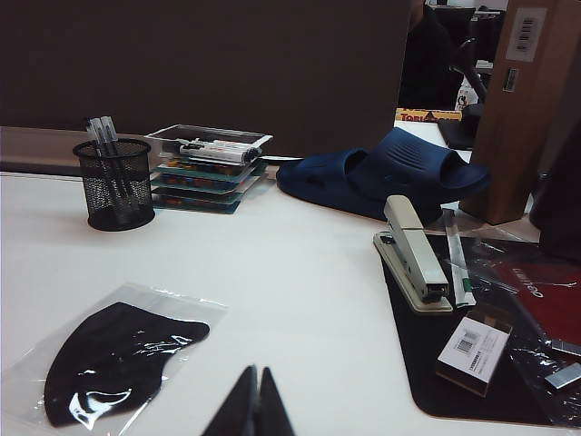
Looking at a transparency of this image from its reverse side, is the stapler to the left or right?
left
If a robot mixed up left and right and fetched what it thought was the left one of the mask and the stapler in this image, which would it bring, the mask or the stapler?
the stapler
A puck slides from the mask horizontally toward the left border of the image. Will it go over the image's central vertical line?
no
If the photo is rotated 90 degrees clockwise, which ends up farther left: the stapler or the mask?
the mask
